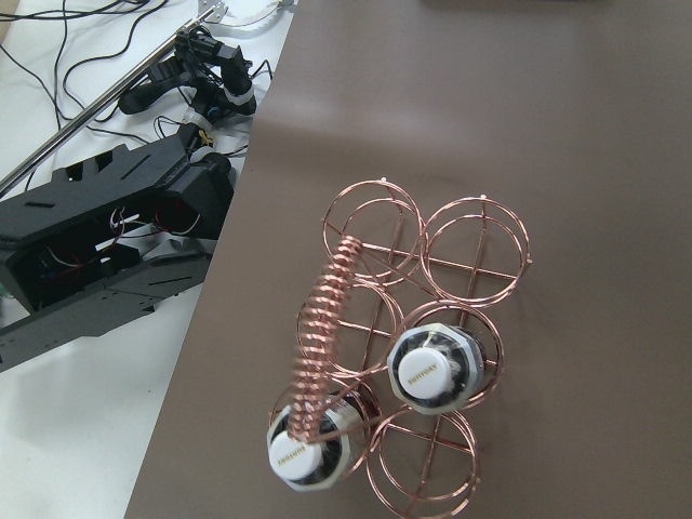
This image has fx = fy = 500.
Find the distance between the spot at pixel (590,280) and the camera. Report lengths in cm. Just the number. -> 48.3
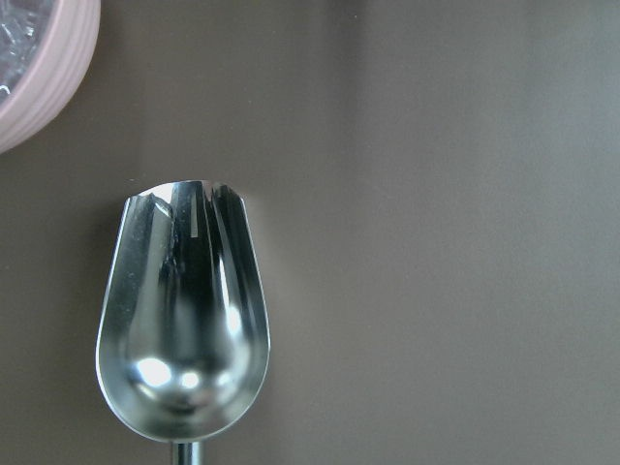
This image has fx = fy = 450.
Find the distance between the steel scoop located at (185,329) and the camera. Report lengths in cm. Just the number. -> 26.4
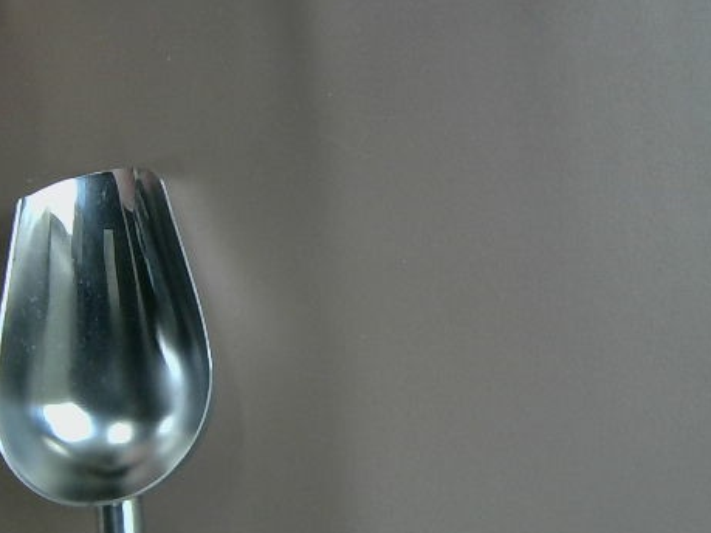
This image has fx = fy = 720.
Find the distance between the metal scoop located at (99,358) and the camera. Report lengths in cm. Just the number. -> 32.3
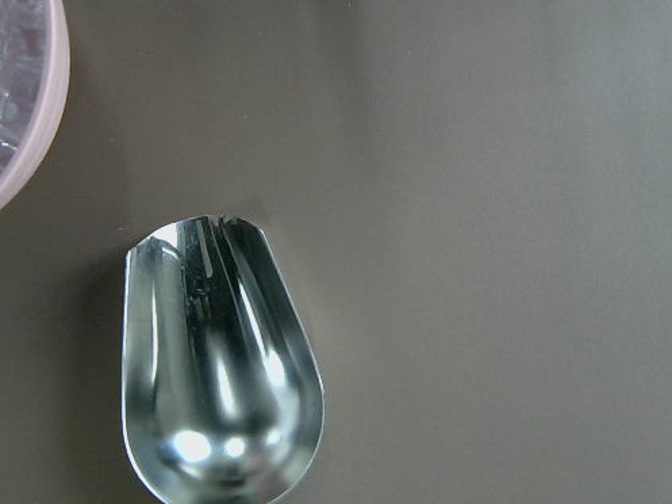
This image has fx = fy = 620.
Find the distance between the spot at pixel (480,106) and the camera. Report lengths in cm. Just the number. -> 34.7
